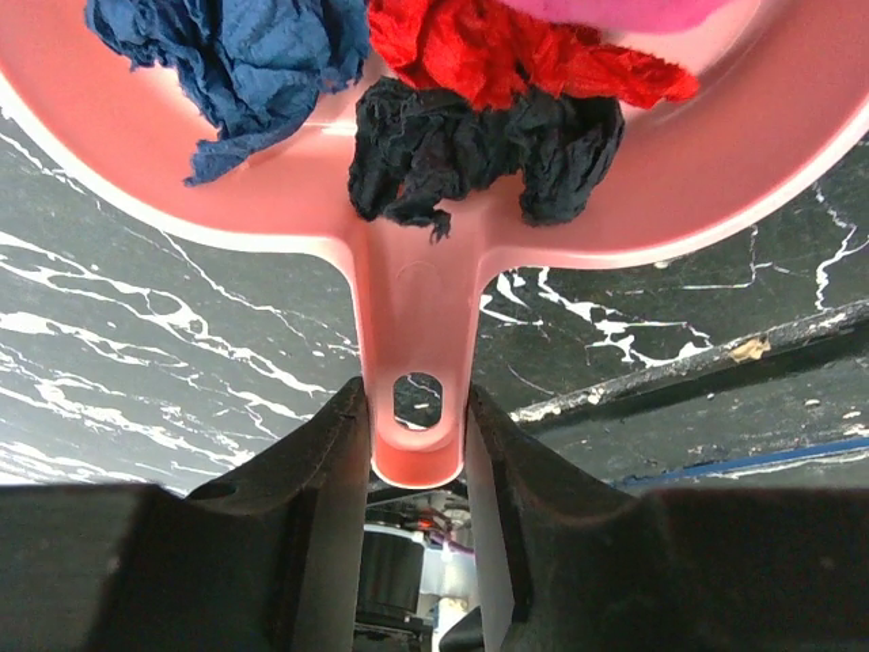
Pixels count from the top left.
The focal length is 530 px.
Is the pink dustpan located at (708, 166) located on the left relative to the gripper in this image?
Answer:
No
